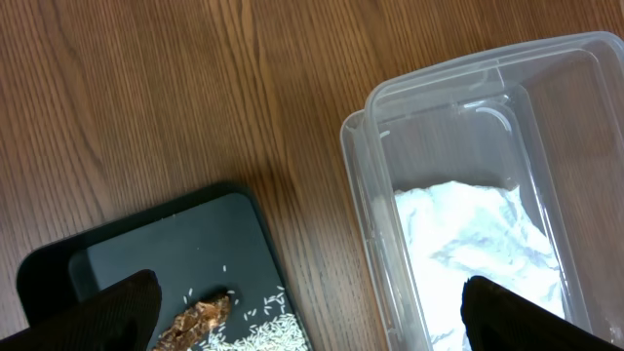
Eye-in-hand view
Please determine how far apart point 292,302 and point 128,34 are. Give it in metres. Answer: 0.287
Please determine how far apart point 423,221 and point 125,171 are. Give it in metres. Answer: 0.267
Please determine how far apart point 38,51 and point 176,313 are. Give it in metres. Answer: 0.265
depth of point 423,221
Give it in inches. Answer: 10.8
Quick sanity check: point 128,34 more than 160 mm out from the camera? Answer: Yes
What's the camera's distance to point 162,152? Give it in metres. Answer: 0.285
